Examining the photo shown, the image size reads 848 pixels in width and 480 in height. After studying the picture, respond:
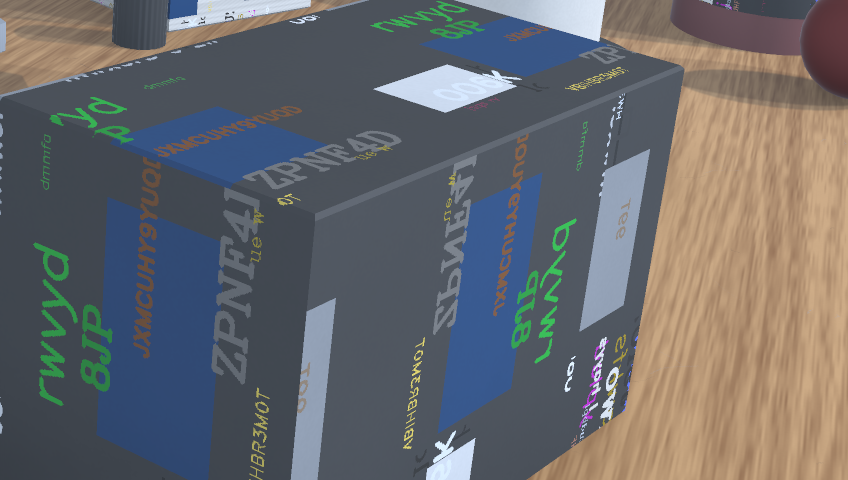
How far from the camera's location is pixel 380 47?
365mm

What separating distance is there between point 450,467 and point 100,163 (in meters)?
0.093

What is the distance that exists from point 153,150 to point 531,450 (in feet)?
0.387

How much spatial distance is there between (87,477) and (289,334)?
0.061 meters

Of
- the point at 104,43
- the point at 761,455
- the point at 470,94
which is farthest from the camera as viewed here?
the point at 104,43

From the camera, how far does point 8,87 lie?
0.569m

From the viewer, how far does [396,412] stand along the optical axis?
31.8 cm

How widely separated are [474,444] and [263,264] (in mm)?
81

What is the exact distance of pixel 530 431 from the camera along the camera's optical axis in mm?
369

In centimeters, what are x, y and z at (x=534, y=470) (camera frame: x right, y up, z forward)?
(2.3, -4.9, 37.7)

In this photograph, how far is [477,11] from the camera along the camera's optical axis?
39.9cm

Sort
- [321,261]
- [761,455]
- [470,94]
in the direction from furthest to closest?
[761,455]
[470,94]
[321,261]

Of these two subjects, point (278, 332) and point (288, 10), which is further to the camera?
point (288, 10)

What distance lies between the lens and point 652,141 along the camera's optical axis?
1.231 ft

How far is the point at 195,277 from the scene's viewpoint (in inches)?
11.63

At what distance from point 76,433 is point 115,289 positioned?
3.2 centimetres

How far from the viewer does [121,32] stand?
0.620 metres

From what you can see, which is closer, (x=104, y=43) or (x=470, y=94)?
(x=470, y=94)

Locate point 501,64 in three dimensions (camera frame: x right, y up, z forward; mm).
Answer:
(16, 36, 363)

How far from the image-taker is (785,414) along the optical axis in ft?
1.372

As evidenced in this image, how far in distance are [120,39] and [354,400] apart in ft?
1.129

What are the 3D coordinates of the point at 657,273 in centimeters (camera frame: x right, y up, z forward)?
(6.4, -0.9, 48.8)
